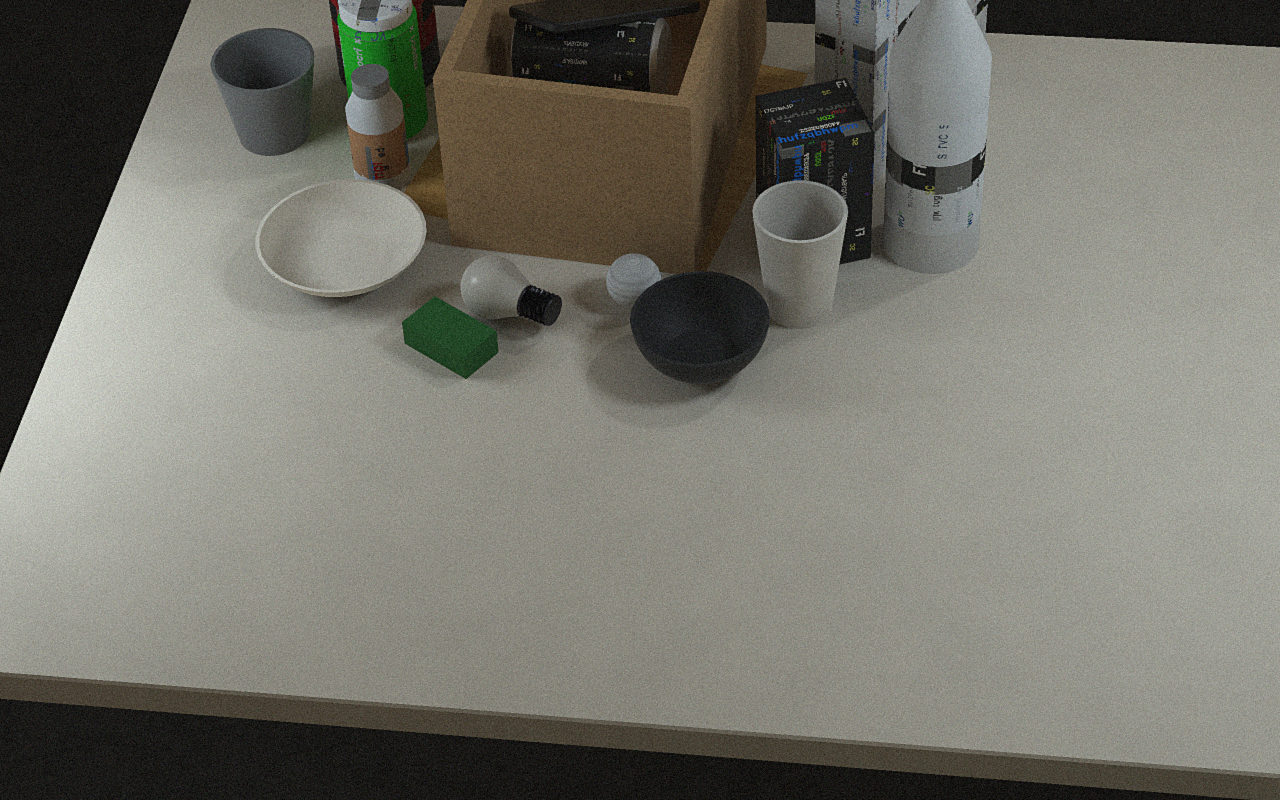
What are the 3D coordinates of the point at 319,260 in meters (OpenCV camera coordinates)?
(-0.256, -0.111, 2.191)

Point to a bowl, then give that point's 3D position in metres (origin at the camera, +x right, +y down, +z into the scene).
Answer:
(700,326), at (0.047, -0.057, 2.117)

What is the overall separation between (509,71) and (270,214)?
22.3cm

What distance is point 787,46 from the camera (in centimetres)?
237.4

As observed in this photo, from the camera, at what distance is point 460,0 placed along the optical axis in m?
3.594

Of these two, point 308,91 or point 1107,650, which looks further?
point 308,91

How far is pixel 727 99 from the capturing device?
220.9 cm

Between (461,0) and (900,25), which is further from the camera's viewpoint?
(461,0)

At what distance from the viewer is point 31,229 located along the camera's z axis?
3.298 m

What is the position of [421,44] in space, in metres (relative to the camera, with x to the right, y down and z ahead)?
(-0.185, -0.300, 2.318)

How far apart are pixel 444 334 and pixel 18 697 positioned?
424 millimetres

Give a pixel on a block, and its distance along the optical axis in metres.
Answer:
[450, 337], 2.094 metres

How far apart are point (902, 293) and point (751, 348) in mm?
165

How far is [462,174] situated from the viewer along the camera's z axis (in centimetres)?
214.6

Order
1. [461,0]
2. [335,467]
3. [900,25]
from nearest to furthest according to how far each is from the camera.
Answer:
[335,467], [900,25], [461,0]

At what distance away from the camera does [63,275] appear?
3237 millimetres

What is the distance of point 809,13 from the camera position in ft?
11.641

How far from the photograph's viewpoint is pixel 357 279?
7.130ft

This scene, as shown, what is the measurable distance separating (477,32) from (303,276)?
0.779 ft
